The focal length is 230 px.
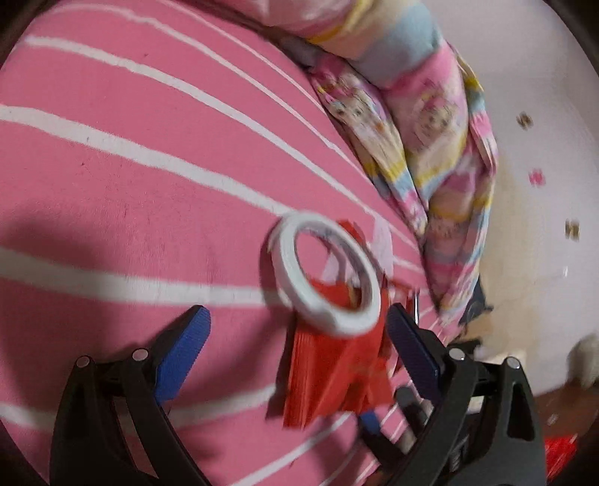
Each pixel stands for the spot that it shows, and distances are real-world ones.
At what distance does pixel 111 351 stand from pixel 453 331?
144.8 cm

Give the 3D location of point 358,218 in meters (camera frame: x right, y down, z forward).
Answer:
(0.079, -0.033, 0.294)

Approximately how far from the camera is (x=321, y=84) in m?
0.280

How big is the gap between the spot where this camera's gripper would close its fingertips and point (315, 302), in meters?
0.011

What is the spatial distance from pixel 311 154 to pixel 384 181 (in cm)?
21.5

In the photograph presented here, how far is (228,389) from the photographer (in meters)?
0.103

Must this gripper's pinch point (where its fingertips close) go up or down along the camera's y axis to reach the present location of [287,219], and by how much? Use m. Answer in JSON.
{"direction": "up", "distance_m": 0.053}

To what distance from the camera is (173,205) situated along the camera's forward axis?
10.3 centimetres

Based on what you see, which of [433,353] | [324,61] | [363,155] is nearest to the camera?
[433,353]

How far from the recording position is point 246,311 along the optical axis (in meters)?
0.126

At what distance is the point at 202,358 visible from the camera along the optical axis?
0.319 feet

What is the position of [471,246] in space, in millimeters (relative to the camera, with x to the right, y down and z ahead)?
(514, 6, 543)

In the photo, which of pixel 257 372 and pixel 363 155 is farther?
pixel 363 155

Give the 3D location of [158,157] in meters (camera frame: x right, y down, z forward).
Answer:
(-0.072, -0.045, 0.099)

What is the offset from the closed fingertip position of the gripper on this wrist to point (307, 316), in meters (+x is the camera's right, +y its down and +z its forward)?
(0.006, 0.008, 0.001)

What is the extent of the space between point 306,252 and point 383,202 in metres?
0.297

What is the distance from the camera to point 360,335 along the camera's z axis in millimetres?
158

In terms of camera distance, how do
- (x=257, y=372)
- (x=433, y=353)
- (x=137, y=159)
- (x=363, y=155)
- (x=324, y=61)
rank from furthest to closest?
(x=363, y=155) → (x=324, y=61) → (x=257, y=372) → (x=137, y=159) → (x=433, y=353)

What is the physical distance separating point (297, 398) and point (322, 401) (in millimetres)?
20

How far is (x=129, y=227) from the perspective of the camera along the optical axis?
0.082 metres

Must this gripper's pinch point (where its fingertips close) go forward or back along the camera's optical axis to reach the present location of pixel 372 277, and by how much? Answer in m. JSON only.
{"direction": "forward", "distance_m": 0.056}

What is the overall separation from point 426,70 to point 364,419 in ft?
1.490

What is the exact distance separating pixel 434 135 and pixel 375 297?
1.033 feet

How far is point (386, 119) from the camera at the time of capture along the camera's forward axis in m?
0.305

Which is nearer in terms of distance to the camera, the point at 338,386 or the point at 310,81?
the point at 338,386

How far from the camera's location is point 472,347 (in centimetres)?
111.2
